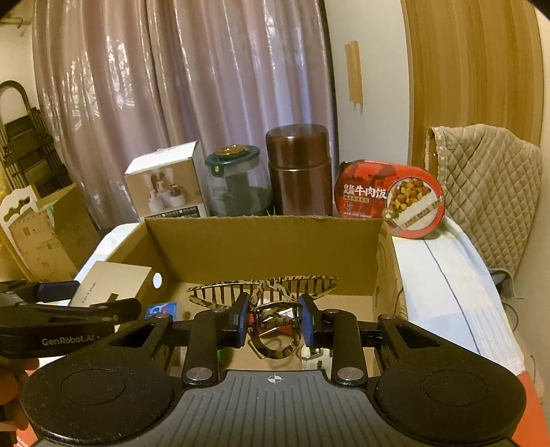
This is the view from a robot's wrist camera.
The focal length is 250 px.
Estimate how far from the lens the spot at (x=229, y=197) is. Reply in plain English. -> Looks like 0.434 m.
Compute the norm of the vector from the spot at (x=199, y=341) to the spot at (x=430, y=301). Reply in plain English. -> Around 0.347 m, point to point.
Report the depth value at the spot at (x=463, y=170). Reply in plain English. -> Depth: 0.432 m.
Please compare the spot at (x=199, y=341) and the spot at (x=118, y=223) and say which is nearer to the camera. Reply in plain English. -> The spot at (x=199, y=341) is closest.
